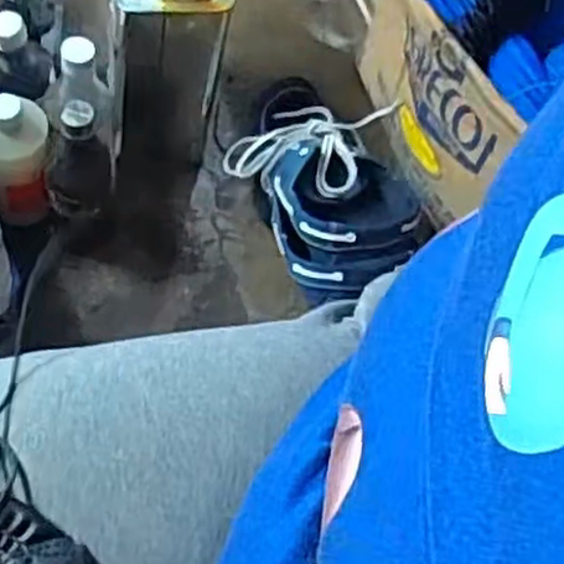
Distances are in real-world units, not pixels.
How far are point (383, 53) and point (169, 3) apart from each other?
27.3 centimetres

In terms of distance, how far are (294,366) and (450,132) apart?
1.799 feet

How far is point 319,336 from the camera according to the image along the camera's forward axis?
379 millimetres

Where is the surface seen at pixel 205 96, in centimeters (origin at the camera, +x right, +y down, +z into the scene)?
(-8.7, -20.1, 92.5)

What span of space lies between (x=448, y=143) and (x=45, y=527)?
65.2 cm

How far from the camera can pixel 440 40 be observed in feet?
2.630

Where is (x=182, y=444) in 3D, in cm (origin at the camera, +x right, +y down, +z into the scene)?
(-4.0, 6.5, 33.3)

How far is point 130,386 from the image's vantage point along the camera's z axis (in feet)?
1.130

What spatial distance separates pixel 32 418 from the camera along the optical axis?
32.9 centimetres

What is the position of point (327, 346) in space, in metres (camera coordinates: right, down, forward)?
(0.018, 0.029, 0.373)

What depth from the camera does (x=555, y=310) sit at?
174 mm

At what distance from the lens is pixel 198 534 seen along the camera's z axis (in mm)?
325

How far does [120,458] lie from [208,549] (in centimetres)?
5.0

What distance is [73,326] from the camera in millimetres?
811

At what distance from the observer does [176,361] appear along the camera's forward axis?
358 millimetres

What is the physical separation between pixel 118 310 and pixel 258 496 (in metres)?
0.559

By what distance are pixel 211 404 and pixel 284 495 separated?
60mm

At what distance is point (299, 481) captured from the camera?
29.6cm
